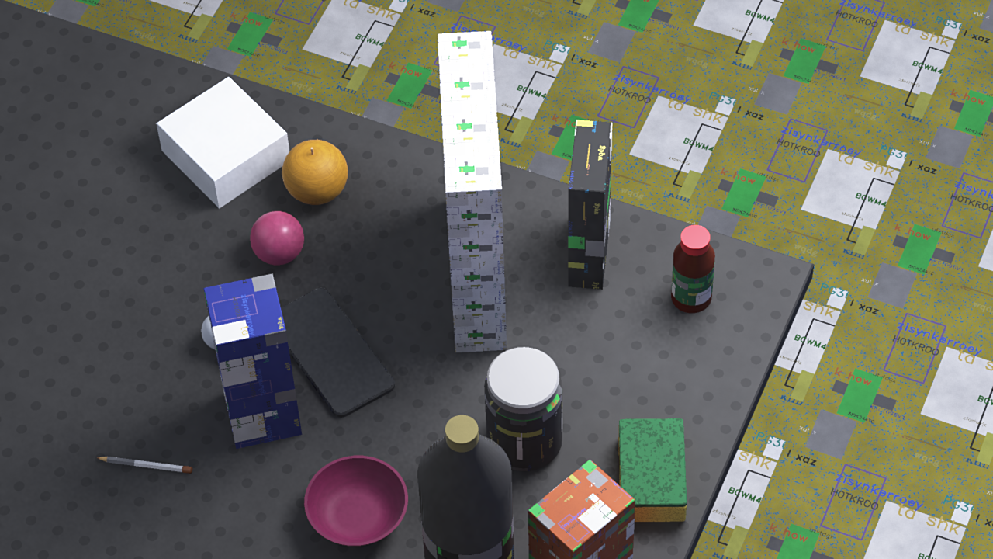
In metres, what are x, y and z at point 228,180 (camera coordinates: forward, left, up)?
(2.937, 0.295, 0.109)

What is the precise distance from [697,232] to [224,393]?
20.47 inches

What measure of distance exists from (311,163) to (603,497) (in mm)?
554

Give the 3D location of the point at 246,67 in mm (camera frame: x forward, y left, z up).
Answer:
(4005, 375, 318)

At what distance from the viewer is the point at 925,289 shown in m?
3.749

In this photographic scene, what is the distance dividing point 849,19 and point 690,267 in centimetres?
132.8

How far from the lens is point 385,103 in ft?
12.990

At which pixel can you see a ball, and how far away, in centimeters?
(277, 237), 287.1 centimeters

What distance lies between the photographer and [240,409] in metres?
2.724

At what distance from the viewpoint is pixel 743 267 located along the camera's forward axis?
290.1cm

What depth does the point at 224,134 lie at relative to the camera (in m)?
2.954

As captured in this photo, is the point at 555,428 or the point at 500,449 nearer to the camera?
the point at 500,449

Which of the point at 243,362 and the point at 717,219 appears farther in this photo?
the point at 717,219

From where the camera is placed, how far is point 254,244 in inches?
113.58

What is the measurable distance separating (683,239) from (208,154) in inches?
21.37

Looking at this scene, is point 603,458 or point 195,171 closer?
point 603,458

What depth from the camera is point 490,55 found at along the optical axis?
8.877 ft

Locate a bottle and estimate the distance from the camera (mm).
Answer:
[693,271], 2805 mm

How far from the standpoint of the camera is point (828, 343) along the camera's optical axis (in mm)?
3701
